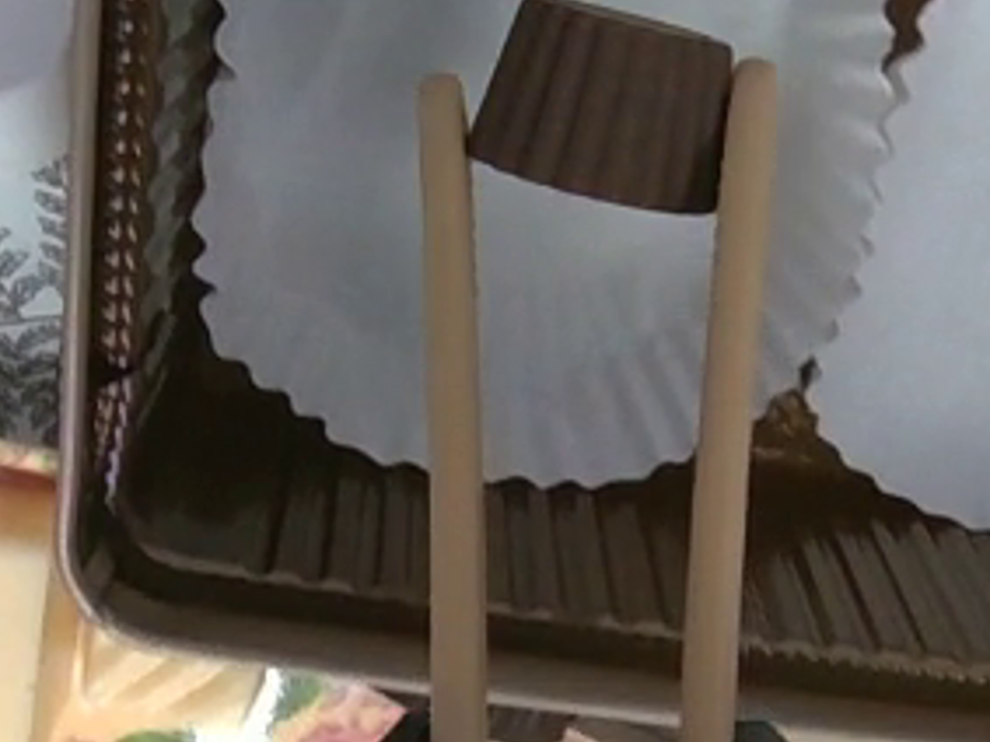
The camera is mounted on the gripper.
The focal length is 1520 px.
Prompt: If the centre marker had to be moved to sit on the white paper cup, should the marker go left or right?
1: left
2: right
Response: 1

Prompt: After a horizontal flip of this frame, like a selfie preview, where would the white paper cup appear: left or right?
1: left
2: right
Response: 2

